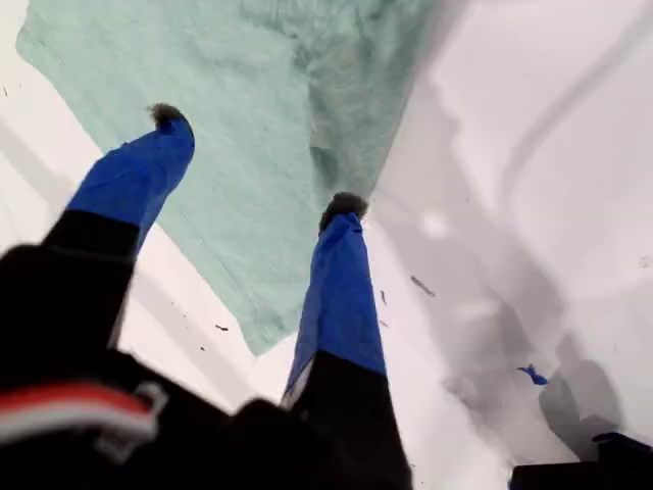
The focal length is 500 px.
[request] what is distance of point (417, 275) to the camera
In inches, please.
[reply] 11 inches
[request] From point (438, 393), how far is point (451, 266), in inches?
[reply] 3 inches
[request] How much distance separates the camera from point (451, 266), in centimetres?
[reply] 26 centimetres
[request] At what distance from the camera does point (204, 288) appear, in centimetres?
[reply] 36 centimetres
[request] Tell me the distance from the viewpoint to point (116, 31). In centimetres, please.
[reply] 30 centimetres
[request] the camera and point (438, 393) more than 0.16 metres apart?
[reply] yes
